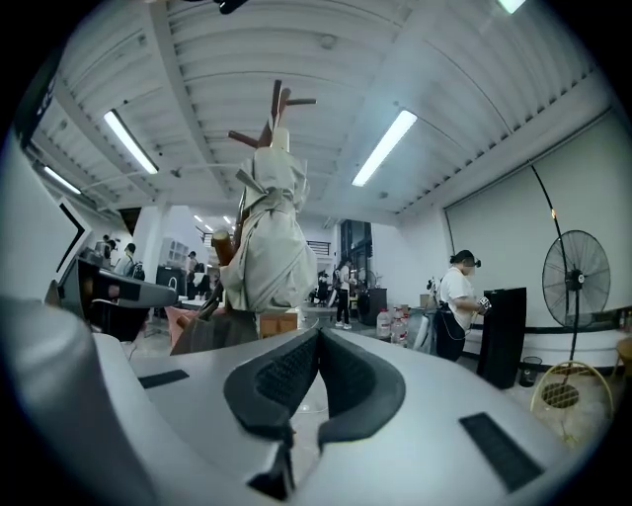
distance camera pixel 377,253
Pixel 377,253 sits about 4.54 m away.
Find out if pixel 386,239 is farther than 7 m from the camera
No
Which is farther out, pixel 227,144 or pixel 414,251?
It's pixel 414,251.
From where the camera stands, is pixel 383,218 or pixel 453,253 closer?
Pixel 453,253, it seems.
